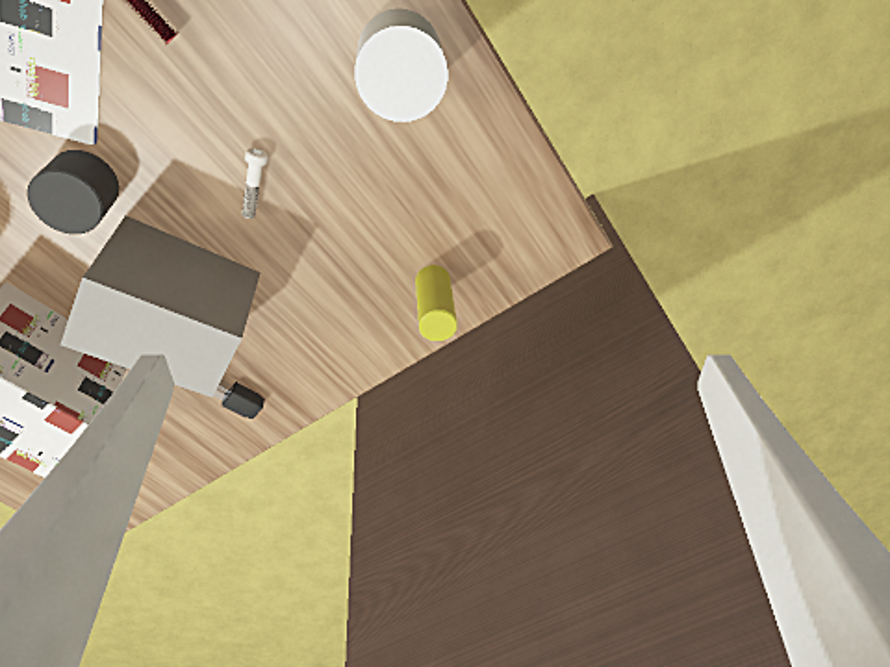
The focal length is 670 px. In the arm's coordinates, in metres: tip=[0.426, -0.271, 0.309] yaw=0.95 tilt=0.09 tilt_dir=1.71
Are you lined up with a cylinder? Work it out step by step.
Cylinder: pixel (401, 65)
Spot straight below the gripper: (402, 46)
Offset right in the picture ~ 0.000 m
Offset up in the picture ~ -0.009 m
Picture right, in the arm's axes = (cos(yaw), sin(yaw)) = (cos(0.95), sin(0.95)) = (0.582, 0.813)
Picture up, in the arm's axes = (-sin(yaw), cos(yaw)) = (-0.813, 0.582)
Move = offset right * picture right + offset up * picture up = 0.000 * (0.582, 0.813) + (-0.009) * (-0.813, 0.582) = (0.007, -0.005) m
Goal = tip + move = (0.426, -0.271) + (0.007, -0.005) = (0.433, -0.276) m
Length of the move = sqrt(0.007**2 + (-0.005)**2) = 0.009 m
Lined up (within 0.02 m)? 0.009 < 0.02, so yes
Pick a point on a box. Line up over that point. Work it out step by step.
Box: pixel (15, 384)
Spot straight below the gripper: (402, 46)
Offset right in the picture ~ -0.228 m
Offset up in the picture ~ -0.173 m
Picture right, in the arm's axes = (cos(yaw), sin(yaw)) = (cos(0.95), sin(0.95)) = (0.582, 0.813)
Picture up, in the arm's axes = (-sin(yaw), cos(yaw)) = (-0.813, 0.582)
Move = offset right * picture right + offset up * picture up = -0.228 * (0.582, 0.813) + (-0.173) * (-0.813, 0.582) = (0.008, -0.286) m
Goal = tip + move = (0.426, -0.271) + (0.008, -0.286) = (0.434, -0.557) m
Length of the move = sqrt(0.008**2 + (-0.286)**2) = 0.286 m
Already lined up (within 0.02 m)? 0.286 >= 0.02, so no
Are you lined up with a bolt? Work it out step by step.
Bolt: pixel (253, 180)
Spot straight below the gripper: (402, 46)
Offset right in the picture ~ -0.088 m
Offset up in the picture ~ -0.079 m
Picture right, in the arm's axes = (cos(yaw), sin(yaw)) = (cos(0.95), sin(0.95)) = (0.582, 0.813)
Picture up, in the arm's axes = (-sin(yaw), cos(yaw)) = (-0.813, 0.582)
Move = offset right * picture right + offset up * picture up = -0.088 * (0.582, 0.813) + (-0.079) * (-0.813, 0.582) = (0.013, -0.118) m
Goal = tip + move = (0.426, -0.271) + (0.013, -0.118) = (0.439, -0.389) m
Length of the move = sqrt(0.013**2 + (-0.118)**2) = 0.119 m
Lined up (within 0.02 m)? 0.119 >= 0.02, so no
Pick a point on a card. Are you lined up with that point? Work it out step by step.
Card: pixel (45, 65)
Spot straight below the gripper: (402, 46)
Offset right in the picture ~ -0.185 m
Offset up in the picture ~ -0.016 m
Picture right, in the arm's axes = (cos(yaw), sin(yaw)) = (cos(0.95), sin(0.95)) = (0.582, 0.813)
Picture up, in the arm's axes = (-sin(yaw), cos(yaw)) = (-0.813, 0.582)
Move = offset right * picture right + offset up * picture up = -0.185 * (0.582, 0.813) + (-0.016) * (-0.813, 0.582) = (-0.095, -0.160) m
Goal = tip + move = (0.426, -0.271) + (-0.095, -0.160) = (0.331, -0.431) m
Length of the move = sqrt((-0.095)**2 + (-0.160)**2) = 0.186 m
Lined up (within 0.02 m)? 0.186 >= 0.02, so no
